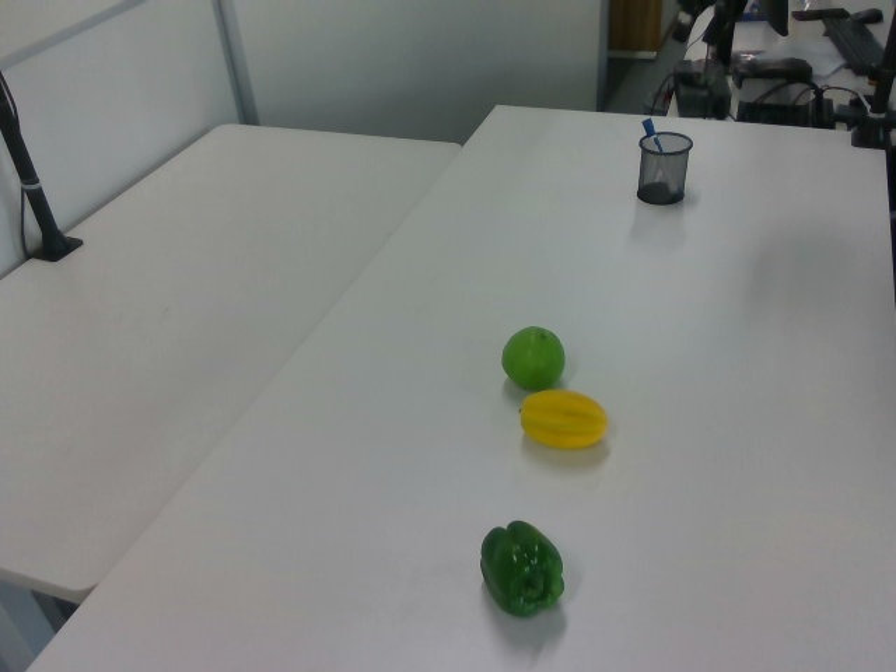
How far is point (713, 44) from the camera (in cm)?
123.3
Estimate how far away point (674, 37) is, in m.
1.18
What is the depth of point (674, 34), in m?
1.17
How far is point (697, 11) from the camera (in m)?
1.14
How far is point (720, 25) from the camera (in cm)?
122.2
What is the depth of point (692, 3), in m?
1.12
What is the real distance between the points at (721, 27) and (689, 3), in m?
0.12
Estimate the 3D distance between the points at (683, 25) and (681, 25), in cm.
0.4
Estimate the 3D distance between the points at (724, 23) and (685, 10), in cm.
10.3
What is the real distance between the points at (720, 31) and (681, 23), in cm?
10.0
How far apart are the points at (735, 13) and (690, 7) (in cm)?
13.6
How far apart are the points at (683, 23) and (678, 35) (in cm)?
1.8
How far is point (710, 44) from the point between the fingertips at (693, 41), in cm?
4.4
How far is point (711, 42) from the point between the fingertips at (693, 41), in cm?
4.4
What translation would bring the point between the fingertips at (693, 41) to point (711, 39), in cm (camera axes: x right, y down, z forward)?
3.4, -1.1, 2.6
